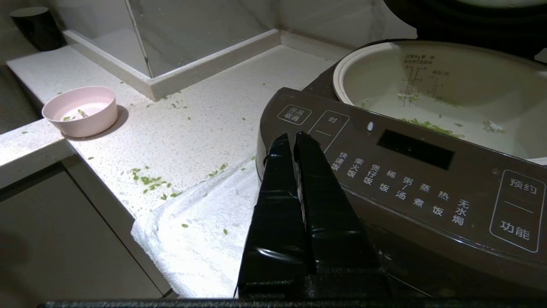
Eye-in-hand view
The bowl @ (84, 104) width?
approximately 122 millimeters
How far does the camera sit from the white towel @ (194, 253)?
approximately 326 millimeters
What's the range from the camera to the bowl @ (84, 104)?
approximately 545 millimeters
